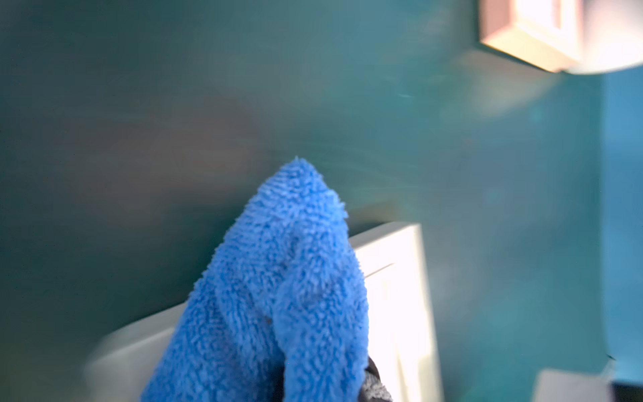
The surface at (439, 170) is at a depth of 16.4 cm.
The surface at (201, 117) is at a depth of 9.4 cm.
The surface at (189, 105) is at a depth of 9.2 cm.
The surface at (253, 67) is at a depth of 10.3 cm.
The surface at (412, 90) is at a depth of 14.8 cm.
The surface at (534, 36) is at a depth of 17.7 cm.
